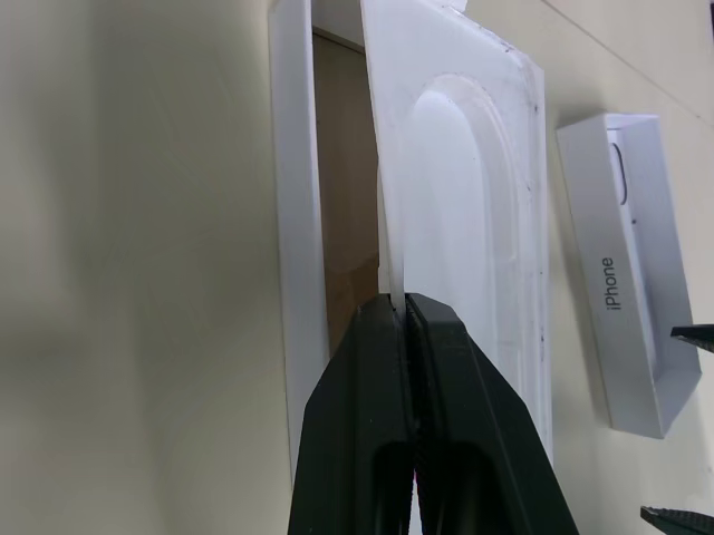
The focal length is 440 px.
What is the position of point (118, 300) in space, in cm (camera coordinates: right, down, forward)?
(-5.5, 0.7, 10.1)

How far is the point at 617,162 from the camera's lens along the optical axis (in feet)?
1.05

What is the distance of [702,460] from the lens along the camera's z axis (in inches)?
15.56

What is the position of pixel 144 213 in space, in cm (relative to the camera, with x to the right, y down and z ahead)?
(-5.2, -1.4, 10.6)

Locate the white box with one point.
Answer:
(288, 223)

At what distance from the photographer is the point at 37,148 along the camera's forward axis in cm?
9.1

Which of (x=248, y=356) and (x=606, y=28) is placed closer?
(x=248, y=356)

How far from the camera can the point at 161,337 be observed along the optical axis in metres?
0.11

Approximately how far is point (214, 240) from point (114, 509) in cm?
6.7

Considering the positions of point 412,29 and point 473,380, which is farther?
point 412,29

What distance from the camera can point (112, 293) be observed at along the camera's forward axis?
10.0 centimetres

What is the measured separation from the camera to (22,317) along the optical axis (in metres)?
0.09

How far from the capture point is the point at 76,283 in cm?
9.5

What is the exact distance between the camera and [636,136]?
12.63 inches

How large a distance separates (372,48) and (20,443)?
117mm

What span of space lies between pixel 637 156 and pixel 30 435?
0.38m
